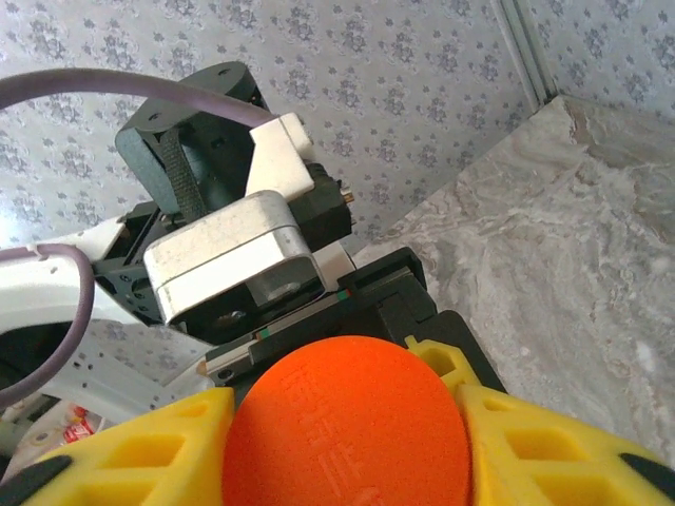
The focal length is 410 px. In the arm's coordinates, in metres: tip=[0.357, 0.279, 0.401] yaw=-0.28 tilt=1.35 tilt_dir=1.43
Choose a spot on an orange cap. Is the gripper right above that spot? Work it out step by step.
Orange cap: at (350, 424)
Going straight down, the gripper lands at: (343, 409)
Error right in the image ≈ 0.008 m
Error up in the image ≈ -0.010 m
Image right, in the arm's axes = (cos(yaw), sin(yaw)) = (cos(-0.28), sin(-0.28)) = (0.961, -0.276)
Image up, in the arm's axes = (-sin(yaw), cos(yaw)) = (0.276, 0.961)
Move = error right * image right + error up * image up = 0.008 * (0.961, -0.276) + (-0.010) * (0.276, 0.961) = (0.005, -0.012) m
Target = tip + move = (0.357, 0.279) + (0.005, -0.012) = (0.362, 0.267) m
Length of the move = sqrt(0.005^2 + (-0.012)^2) = 0.013 m
Lined up (within 0.02 m)? 0.013 < 0.02, so yes
